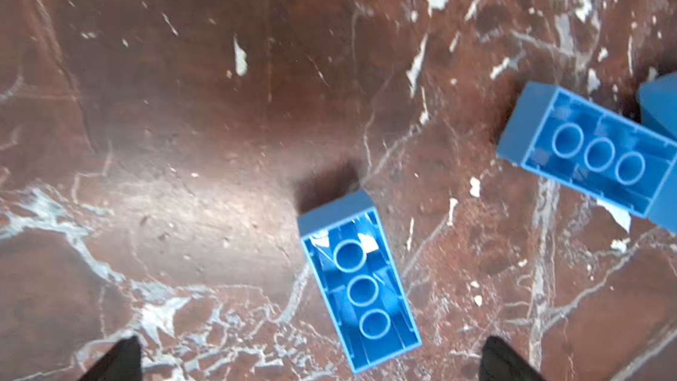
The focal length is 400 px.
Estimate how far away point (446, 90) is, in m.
0.17
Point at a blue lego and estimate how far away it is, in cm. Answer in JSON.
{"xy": [339, 230], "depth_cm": 16.0}
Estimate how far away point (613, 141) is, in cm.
16.6
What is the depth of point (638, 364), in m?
0.22
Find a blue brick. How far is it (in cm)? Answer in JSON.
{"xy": [566, 138], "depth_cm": 16.3}
